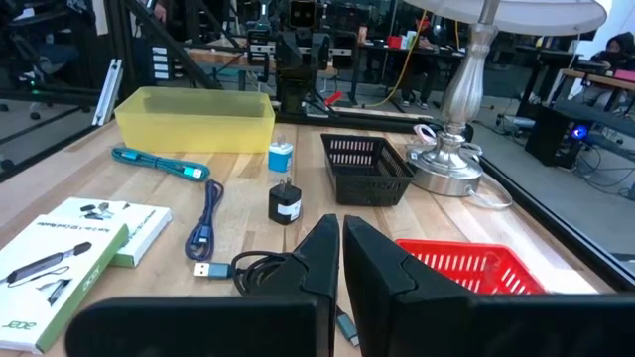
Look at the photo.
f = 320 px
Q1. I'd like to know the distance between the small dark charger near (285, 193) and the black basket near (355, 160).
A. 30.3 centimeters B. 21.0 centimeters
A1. B

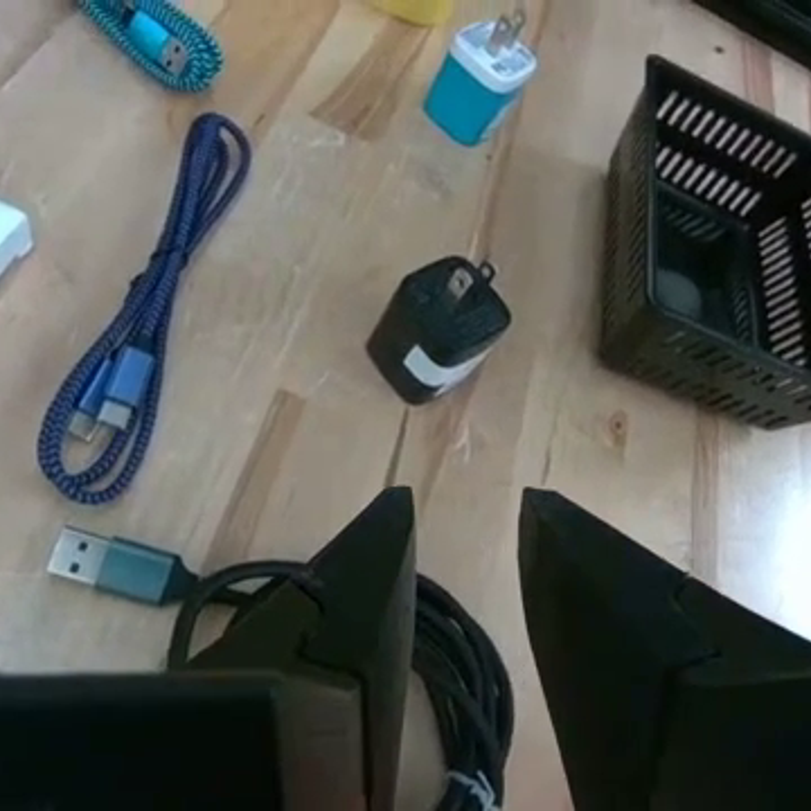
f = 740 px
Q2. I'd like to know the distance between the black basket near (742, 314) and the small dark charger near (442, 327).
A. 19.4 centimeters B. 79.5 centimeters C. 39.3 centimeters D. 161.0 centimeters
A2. A

